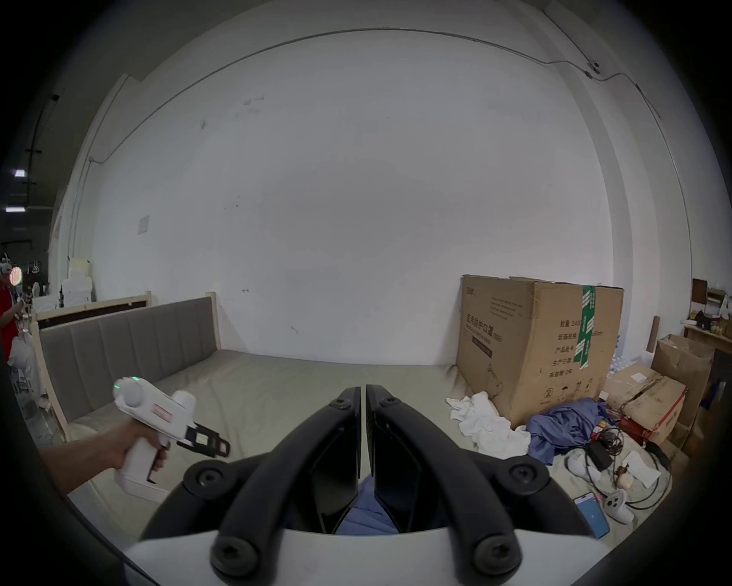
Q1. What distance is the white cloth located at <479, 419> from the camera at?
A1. 56.5 cm

